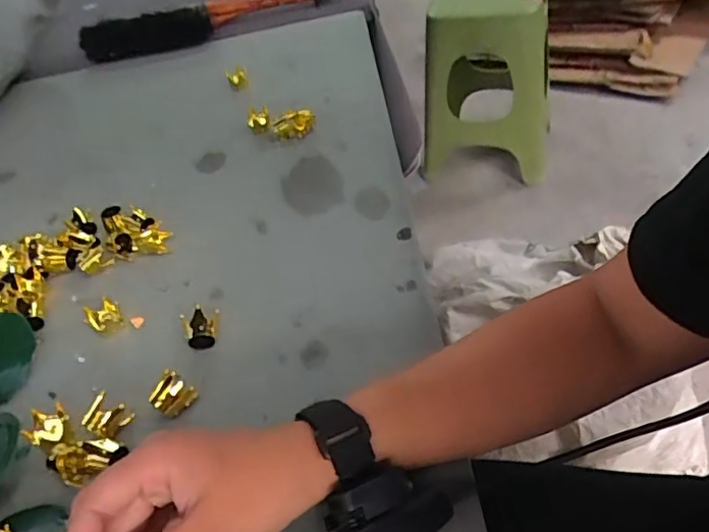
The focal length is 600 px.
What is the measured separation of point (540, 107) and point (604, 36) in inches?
13.96

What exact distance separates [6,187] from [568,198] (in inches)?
56.35

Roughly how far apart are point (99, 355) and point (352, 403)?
0.242 metres

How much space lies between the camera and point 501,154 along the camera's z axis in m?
1.669

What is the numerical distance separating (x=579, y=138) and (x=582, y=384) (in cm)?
147.7

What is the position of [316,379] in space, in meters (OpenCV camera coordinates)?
(-0.027, 0.081, 0.426)

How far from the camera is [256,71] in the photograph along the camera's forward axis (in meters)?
0.879

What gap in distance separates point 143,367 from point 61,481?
103mm

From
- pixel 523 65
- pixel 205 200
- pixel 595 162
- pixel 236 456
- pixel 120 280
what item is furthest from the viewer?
pixel 595 162

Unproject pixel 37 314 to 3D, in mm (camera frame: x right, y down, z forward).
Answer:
(-266, 41, 503)

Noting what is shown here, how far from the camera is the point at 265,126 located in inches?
26.88

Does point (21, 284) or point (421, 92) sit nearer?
point (21, 284)

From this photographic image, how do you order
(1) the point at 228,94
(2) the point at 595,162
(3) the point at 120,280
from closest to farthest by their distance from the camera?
(3) the point at 120,280, (1) the point at 228,94, (2) the point at 595,162

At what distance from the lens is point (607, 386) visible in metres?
0.359

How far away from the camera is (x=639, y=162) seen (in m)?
1.736

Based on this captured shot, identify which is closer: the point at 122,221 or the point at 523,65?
the point at 122,221

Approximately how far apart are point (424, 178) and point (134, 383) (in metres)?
1.252

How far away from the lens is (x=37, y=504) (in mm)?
381

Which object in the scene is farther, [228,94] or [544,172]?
[544,172]

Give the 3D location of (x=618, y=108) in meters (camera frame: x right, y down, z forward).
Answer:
(0.750, -0.446, 1.700)

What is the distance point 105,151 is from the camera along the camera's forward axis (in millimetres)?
702

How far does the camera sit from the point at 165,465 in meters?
0.274

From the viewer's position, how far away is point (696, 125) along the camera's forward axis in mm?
1776
